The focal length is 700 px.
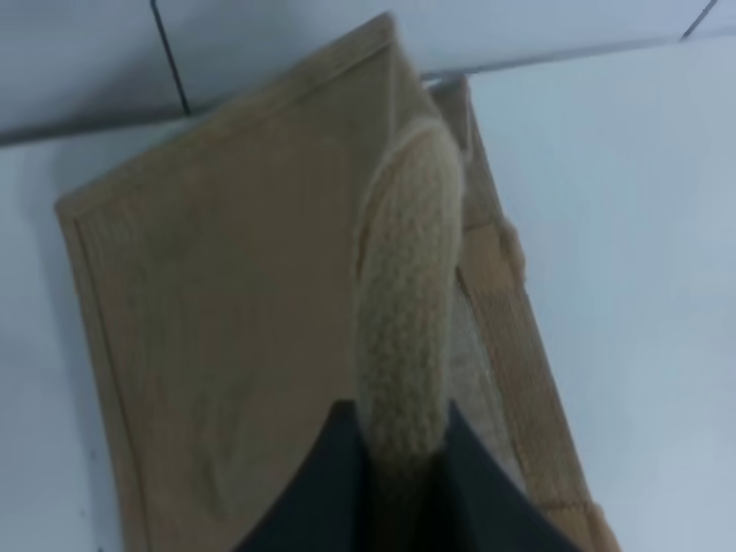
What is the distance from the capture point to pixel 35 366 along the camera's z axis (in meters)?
0.471

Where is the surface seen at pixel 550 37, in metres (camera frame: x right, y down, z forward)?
(0.139, -0.177, 0.532)

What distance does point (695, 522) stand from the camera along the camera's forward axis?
1.586ft

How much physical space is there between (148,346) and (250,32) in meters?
0.213

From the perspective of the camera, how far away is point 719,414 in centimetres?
50.2

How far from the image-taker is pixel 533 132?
52.8 centimetres

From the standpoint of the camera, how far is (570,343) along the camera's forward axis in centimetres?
49.9

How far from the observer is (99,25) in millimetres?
420

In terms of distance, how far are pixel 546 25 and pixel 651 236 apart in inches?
6.81

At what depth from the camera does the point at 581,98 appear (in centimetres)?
54.0

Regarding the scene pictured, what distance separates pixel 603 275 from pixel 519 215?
75 millimetres

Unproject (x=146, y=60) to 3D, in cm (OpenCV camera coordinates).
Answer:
(-14.4, -13.9, 46.3)

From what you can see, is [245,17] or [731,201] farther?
[731,201]

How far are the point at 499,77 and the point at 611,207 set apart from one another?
0.129 metres

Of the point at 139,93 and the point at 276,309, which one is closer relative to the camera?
the point at 276,309

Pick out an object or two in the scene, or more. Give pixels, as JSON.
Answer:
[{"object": "bag", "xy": [230, 321]}, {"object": "handle", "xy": [404, 334]}]

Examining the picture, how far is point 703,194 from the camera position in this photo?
0.535 m
